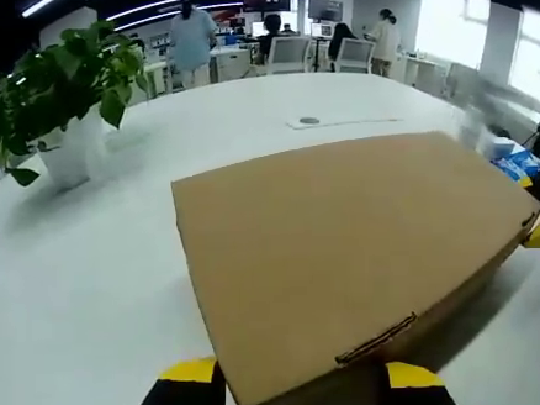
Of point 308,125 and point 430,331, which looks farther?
point 308,125

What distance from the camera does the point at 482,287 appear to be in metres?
0.185

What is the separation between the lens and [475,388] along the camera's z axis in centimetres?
11.3

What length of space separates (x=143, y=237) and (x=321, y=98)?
1.919 feet

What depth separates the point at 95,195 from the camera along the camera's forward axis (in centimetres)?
36.2

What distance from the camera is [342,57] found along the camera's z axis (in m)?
2.524

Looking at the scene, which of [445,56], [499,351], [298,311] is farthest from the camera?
[445,56]

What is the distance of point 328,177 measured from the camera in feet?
0.543

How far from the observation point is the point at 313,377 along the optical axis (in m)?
0.073

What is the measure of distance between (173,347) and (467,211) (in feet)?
0.784

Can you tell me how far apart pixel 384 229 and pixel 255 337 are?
8.6 centimetres

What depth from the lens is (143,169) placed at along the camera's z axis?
1.324 ft

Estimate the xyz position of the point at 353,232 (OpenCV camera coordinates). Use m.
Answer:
(0.042, 0.015, 0.126)

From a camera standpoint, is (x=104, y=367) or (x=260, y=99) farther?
(x=260, y=99)

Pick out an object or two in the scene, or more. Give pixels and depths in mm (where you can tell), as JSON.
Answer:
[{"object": "closed shoe box", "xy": [347, 247], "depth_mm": 118}, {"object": "bench", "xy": [56, 279]}]

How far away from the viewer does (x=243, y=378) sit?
7.4 centimetres

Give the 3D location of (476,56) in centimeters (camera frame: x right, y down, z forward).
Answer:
(326.9, -269.3, 282.4)

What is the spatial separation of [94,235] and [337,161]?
0.307 m
